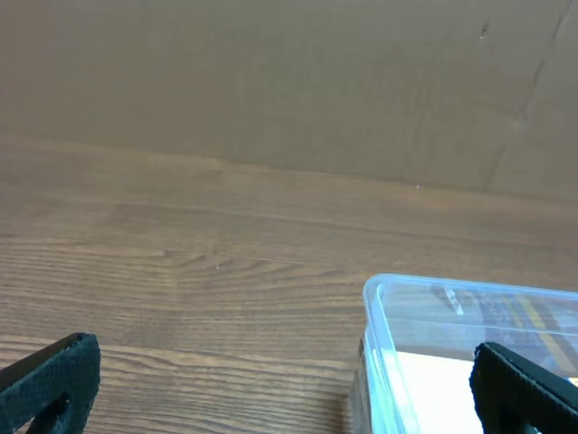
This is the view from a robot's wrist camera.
Query: I need to know which is nearer the camera, the surface at (22, 350) or the surface at (281, 22). Return JSON.
Result: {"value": "surface at (22, 350)"}
Query: Find the distance between the surface at (532, 299) and the camera. [inches] Return JSON.
Result: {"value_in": 9.9}
Query: Which sits further from the lens, the surface at (512, 81) or the surface at (135, 338)? Return JSON.
Result: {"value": "surface at (512, 81)"}
Query: Along the viewing direction, how far away is the surface at (279, 24) (inches)? Return JSON.
Result: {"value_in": 20.3}
Query: Depth reading at the surface at (342, 54) (inches)? Return JSON.
Result: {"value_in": 21.1}
Query: Quick check: how far is the surface at (532, 299) from the surface at (342, 54) (inches)? Return JSON.
Result: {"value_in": 15.9}
